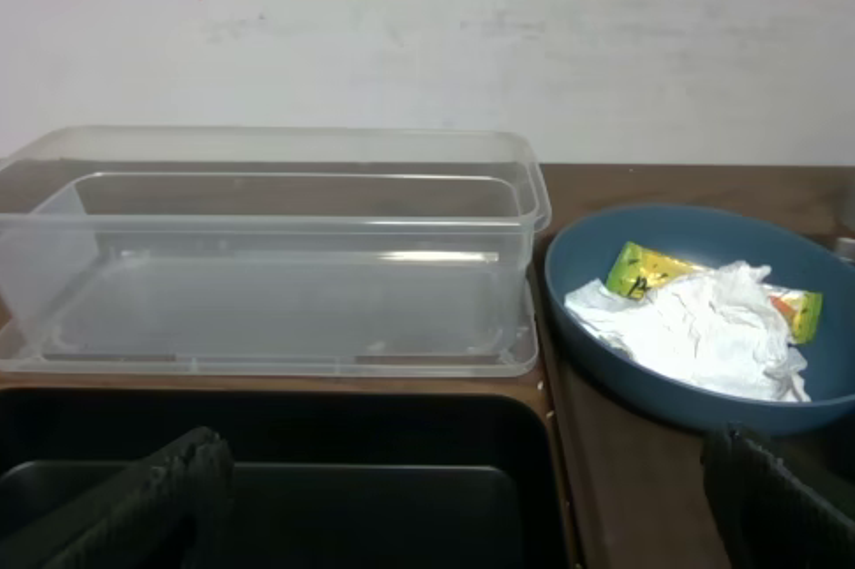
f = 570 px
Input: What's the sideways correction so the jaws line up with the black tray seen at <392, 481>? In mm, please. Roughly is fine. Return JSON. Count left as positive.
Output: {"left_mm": 34}
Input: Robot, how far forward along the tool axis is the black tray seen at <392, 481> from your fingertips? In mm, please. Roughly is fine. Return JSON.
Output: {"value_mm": 129}
